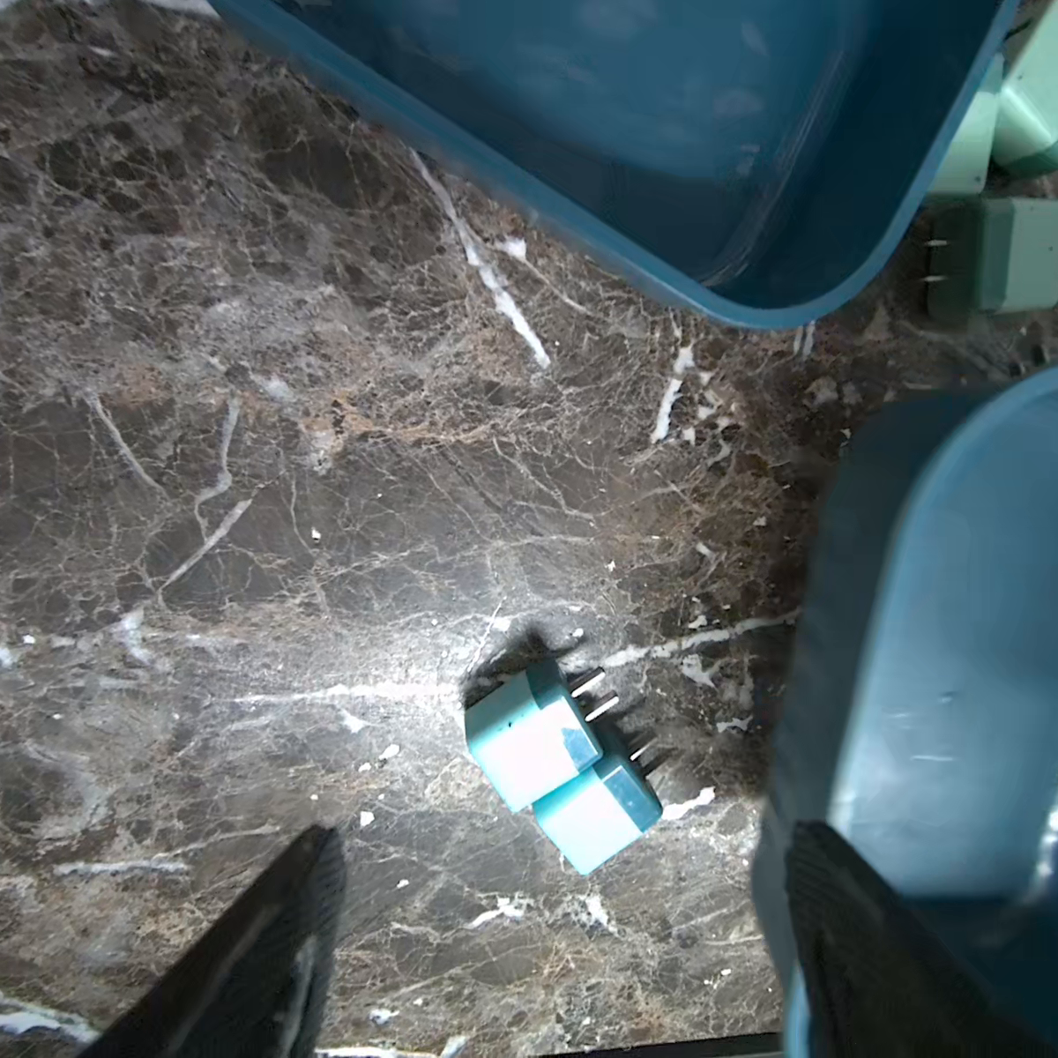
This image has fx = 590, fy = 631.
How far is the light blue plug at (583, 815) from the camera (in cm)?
23.9
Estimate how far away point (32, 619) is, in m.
0.211
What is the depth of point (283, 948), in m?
0.076
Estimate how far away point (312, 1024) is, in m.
0.084
